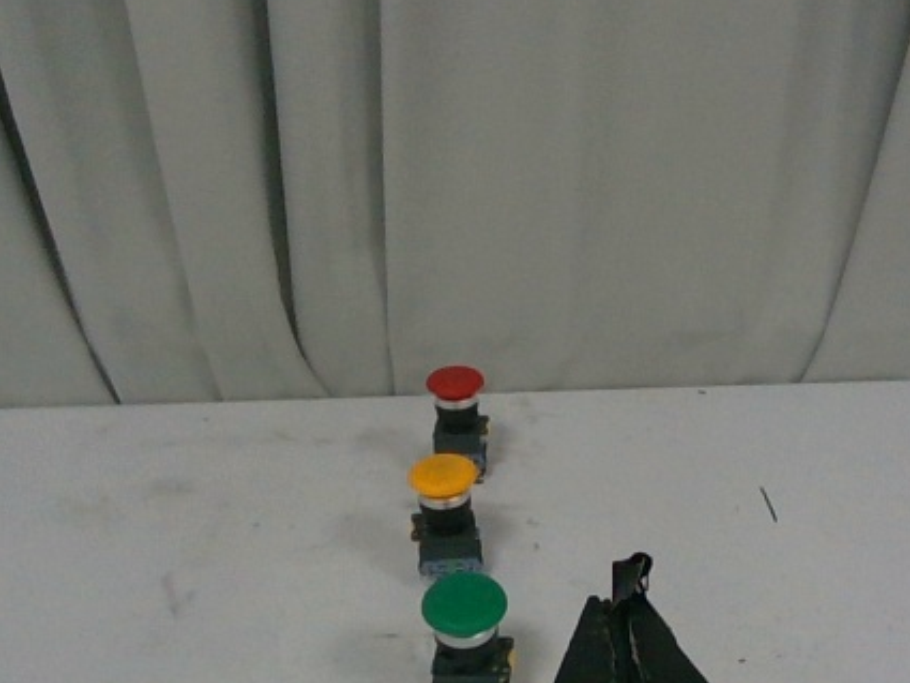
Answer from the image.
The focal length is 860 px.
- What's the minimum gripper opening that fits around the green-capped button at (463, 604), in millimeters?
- That'd be about 37 mm.
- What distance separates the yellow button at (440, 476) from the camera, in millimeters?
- Maybe 465 mm.
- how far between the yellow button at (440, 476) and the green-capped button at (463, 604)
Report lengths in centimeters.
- They're about 10.3 cm apart.
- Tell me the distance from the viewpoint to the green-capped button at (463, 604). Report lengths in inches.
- It's about 14.9 in away.
